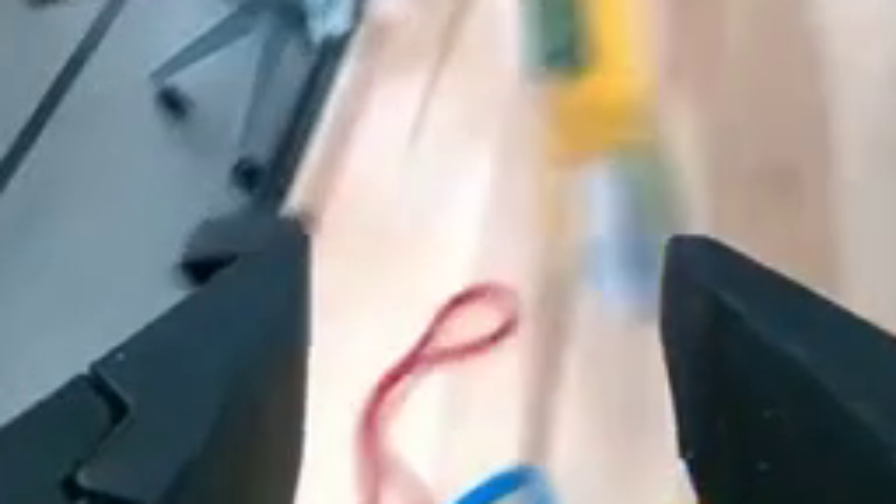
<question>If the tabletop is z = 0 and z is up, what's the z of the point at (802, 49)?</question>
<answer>~0.0 centimeters</answer>
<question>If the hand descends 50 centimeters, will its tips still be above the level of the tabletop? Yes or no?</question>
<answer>No</answer>
